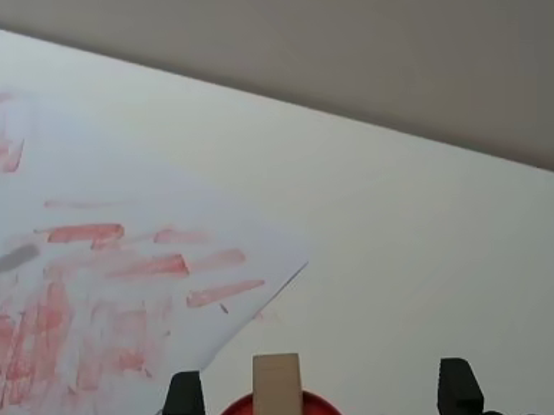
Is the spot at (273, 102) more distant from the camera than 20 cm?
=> Yes.
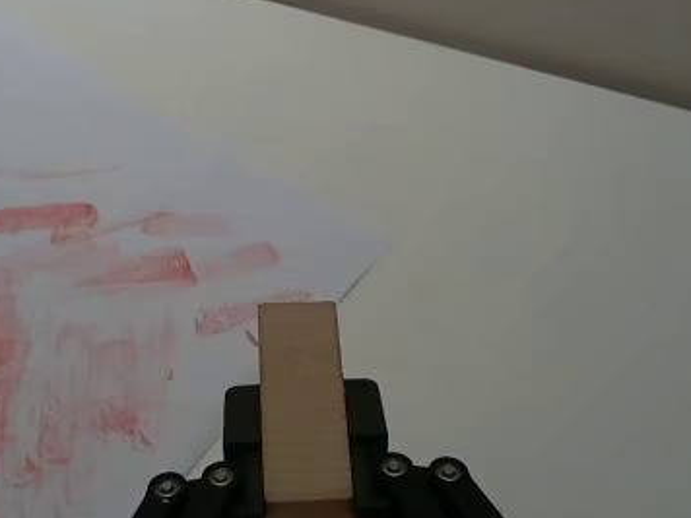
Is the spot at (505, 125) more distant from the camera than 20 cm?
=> Yes.
